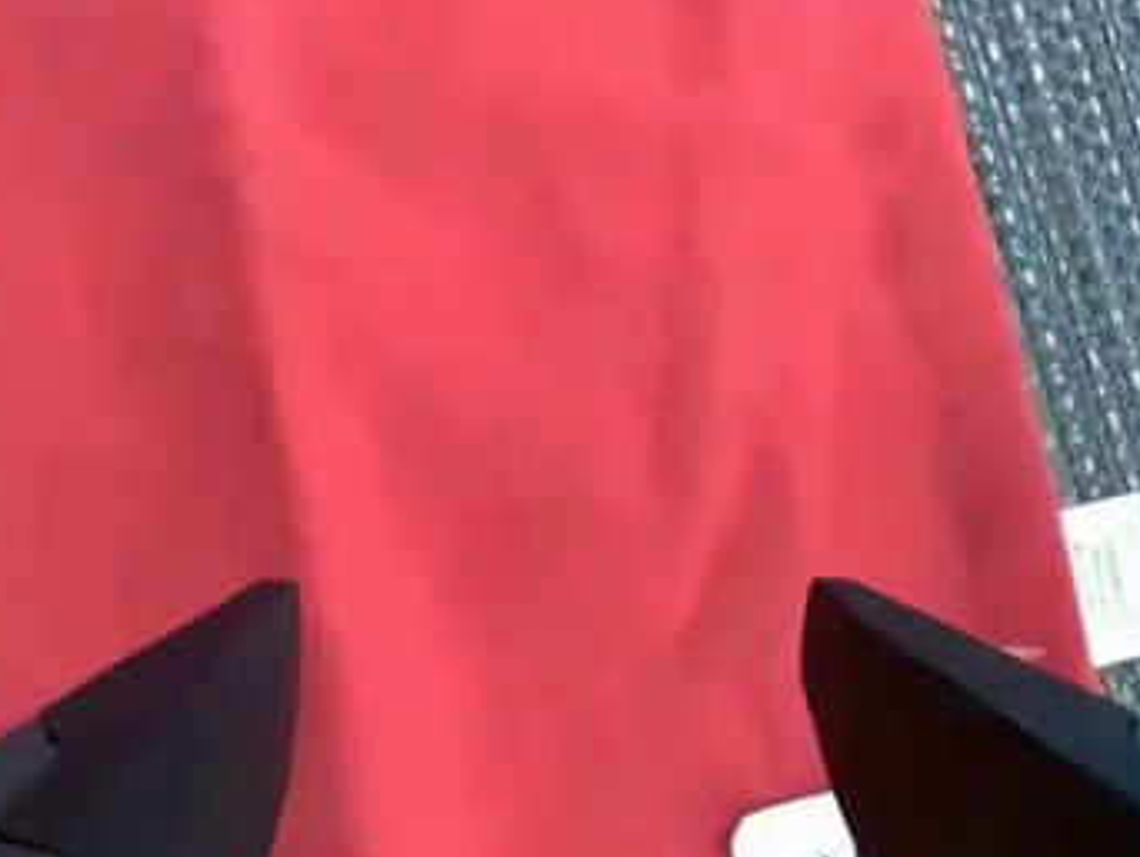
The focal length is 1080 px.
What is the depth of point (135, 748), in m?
0.070
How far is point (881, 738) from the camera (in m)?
0.090
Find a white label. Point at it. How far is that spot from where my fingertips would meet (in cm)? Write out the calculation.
Where the fingertips would meet: pixel (591, 645), depth: about 10.9 cm
White label: pixel (1111, 541), depth: about 17.8 cm
Forward = object depth - fingertip depth = 17.8 - 10.9 = 6.9 cm
Right of the fingertips: about 9.3 cm
Down from the fingertips: about -0.5 cm
Distance = sqrt(forward^2 + right^2 + down^2) = sqrt(6.9^2 + 9.3^2 + (-0.5)^2) = 11.6 cm
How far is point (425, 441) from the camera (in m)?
0.162
